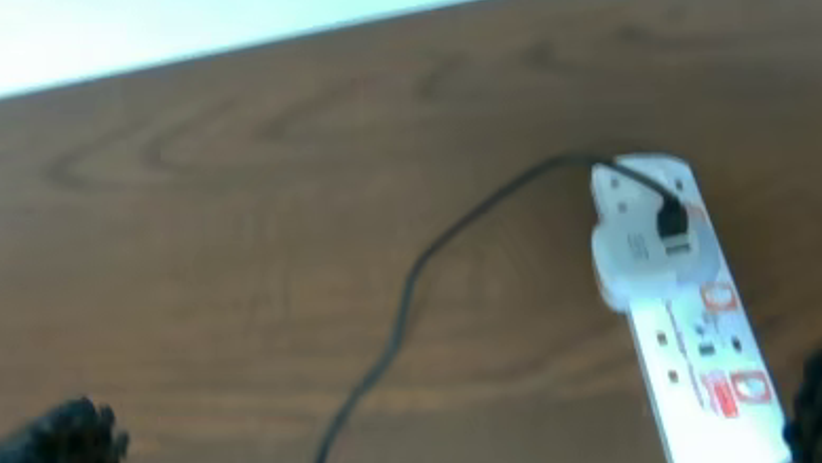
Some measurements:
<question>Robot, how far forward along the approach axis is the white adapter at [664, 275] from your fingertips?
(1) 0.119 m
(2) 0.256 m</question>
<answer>2</answer>
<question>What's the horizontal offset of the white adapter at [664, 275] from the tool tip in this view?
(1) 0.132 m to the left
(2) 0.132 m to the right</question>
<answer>2</answer>
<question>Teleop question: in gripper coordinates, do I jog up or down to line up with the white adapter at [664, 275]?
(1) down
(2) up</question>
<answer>1</answer>
